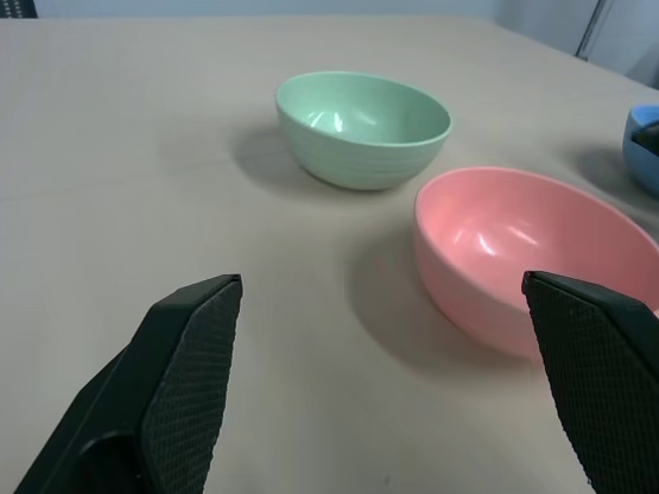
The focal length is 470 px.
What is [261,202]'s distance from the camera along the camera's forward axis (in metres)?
0.320

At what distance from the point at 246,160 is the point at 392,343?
0.644 ft

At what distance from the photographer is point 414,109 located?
381 mm

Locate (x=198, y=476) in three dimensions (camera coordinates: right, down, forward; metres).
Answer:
(-0.021, 0.036, 0.074)

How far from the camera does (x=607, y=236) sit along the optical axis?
0.265m

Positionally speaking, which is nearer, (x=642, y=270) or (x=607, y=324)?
(x=607, y=324)

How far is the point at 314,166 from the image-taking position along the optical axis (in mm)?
328

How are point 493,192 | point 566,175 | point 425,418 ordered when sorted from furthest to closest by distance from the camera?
1. point 566,175
2. point 493,192
3. point 425,418

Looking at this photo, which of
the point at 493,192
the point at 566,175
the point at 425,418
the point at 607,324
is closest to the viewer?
the point at 607,324

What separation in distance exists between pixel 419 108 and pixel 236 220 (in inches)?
7.04

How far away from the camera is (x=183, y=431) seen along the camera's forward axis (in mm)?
68

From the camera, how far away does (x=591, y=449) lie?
2.96 inches

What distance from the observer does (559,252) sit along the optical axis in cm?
28.2

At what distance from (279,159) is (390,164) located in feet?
0.332

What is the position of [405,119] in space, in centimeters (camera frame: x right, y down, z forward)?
(6.3, -10.6, 38.6)

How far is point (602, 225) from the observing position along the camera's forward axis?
268mm

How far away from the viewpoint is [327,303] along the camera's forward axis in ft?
0.829

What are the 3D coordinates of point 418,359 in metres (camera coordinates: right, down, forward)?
(0.044, 0.056, 0.231)

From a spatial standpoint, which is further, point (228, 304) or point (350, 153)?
point (350, 153)

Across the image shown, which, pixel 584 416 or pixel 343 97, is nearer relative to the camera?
pixel 584 416

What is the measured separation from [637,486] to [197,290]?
0.077 meters

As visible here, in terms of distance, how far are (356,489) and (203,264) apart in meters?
0.147

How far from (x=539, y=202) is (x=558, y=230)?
0.069 ft
